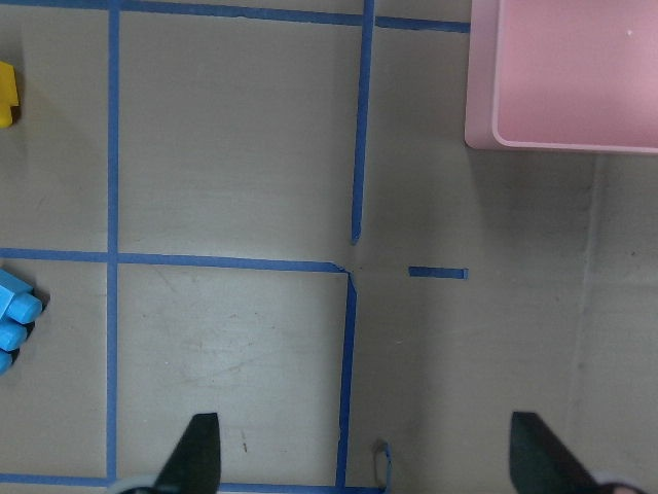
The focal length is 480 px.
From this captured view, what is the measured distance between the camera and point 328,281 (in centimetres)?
48.1

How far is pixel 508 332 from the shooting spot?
0.49m

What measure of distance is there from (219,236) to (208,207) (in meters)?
0.03

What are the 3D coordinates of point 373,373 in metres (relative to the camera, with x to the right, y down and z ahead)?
(0.043, 0.128, 0.493)

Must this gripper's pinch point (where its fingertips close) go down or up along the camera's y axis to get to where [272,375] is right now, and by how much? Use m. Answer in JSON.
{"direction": "down", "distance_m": 0.072}

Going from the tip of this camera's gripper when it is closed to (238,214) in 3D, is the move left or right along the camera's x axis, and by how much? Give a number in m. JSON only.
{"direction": "left", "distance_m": 0.105}

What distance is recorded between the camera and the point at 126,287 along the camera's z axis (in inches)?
18.77

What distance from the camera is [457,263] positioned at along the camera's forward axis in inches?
18.99

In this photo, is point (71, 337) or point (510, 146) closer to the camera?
point (510, 146)

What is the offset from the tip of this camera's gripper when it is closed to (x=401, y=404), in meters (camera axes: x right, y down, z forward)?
(0.060, 0.105, 0.337)

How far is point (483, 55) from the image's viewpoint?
1.328 ft

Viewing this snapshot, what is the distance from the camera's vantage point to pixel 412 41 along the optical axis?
0.46m

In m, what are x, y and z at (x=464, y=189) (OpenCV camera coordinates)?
(0.132, -0.059, 0.474)

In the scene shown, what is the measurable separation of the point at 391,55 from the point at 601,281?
1.024ft

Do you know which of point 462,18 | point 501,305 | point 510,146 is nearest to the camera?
point 510,146

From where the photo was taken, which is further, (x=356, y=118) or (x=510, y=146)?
(x=356, y=118)

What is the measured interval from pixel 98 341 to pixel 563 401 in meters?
0.49

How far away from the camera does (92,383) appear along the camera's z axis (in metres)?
0.49

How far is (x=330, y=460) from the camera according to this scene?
1.649 feet

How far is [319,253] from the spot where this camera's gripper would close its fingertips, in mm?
323

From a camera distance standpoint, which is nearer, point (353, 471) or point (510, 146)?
point (510, 146)

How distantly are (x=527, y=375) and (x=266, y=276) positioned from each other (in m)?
0.29

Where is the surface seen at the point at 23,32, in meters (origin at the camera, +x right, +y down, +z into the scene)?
(-0.291, -0.204, 0.447)

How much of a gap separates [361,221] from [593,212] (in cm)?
23.5

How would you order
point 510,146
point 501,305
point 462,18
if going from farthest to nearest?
1. point 501,305
2. point 462,18
3. point 510,146

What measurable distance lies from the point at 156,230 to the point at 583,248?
0.43 metres

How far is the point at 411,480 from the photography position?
0.51 metres
